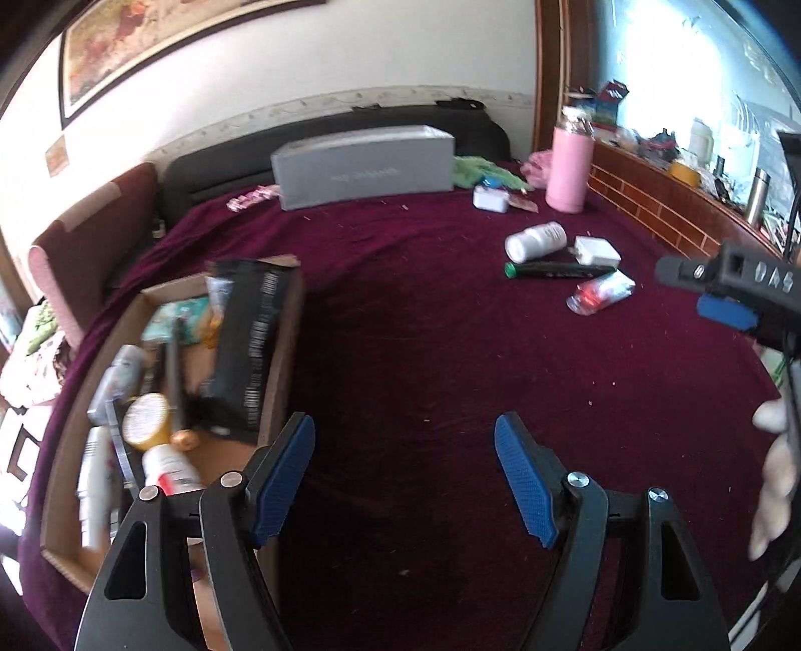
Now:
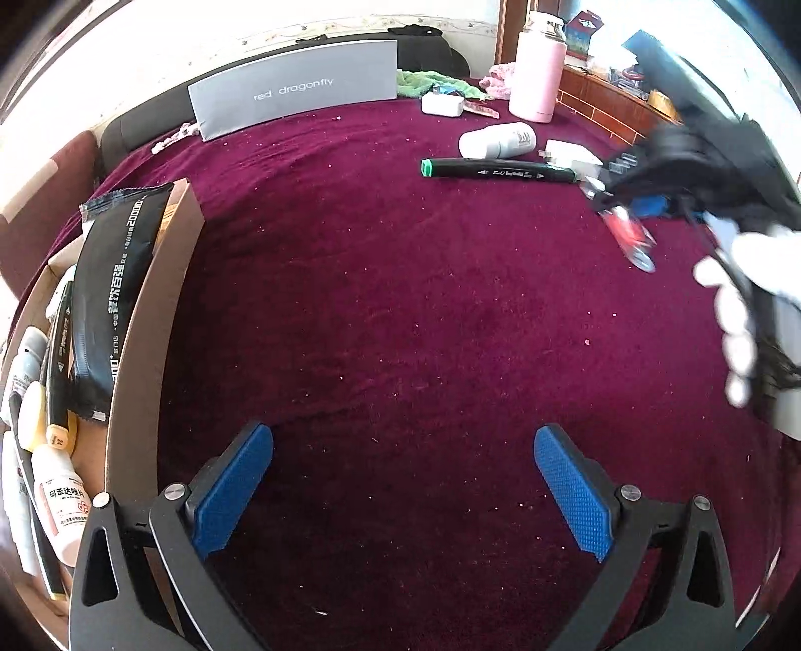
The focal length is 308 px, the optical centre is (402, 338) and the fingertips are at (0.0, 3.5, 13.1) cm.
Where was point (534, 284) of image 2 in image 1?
[558, 362]
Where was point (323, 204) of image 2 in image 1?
[404, 291]
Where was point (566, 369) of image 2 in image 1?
[575, 422]
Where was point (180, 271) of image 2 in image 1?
[293, 331]
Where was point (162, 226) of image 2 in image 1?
[288, 297]
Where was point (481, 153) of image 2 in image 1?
[523, 255]
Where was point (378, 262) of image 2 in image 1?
[447, 342]
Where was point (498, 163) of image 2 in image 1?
[537, 265]
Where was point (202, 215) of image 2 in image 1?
[304, 287]
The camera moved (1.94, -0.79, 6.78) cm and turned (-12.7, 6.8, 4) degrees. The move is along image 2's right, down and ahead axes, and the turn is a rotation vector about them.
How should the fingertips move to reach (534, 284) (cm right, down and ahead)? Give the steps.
Same point in image 1: (558, 362)
Lens distortion: too large to triangulate
Depth: about 15.4 cm
Right of the camera: about 7.2 cm
Down from the camera: about -3.0 cm
Offset = (right, down, depth) - fingertips = (7.2, -3.0, 15.4) - (0.0, 3.5, 13.1) = (7.2, -6.5, 2.3) cm
If I closed now, would that point be between the fingertips? no
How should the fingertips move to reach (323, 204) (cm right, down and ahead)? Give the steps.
Same point in image 1: (404, 291)
Lens distortion: too large to triangulate
Depth: about 19.2 cm
Right of the camera: about -5.4 cm
Down from the camera: about -9.2 cm
Offset = (right, down, depth) - fingertips = (-5.4, -9.2, 19.2) - (0.0, 3.5, 13.1) = (-5.4, -12.7, 6.1) cm
If I closed now, would that point be between the fingertips? no
